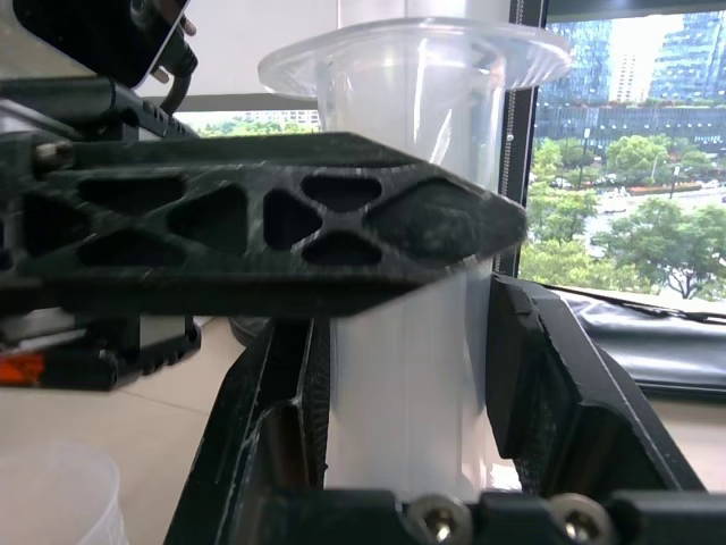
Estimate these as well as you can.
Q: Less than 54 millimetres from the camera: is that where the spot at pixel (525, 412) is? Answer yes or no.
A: No.
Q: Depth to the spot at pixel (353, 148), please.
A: 63 millimetres.
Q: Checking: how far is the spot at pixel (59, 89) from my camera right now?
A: 80 millimetres.
